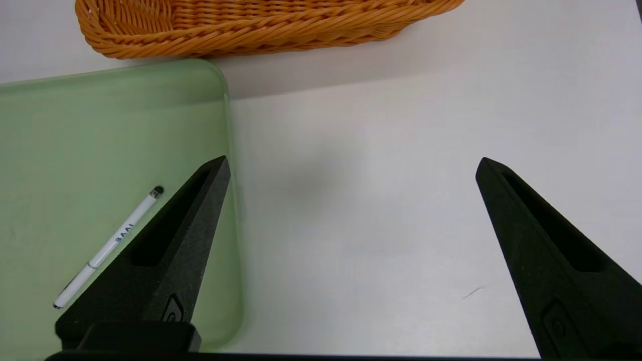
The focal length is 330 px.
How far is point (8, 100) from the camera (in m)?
0.325
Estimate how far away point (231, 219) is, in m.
0.302
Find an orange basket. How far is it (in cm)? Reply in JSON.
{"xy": [241, 30], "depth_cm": 23.9}
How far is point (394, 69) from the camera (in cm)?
31.9
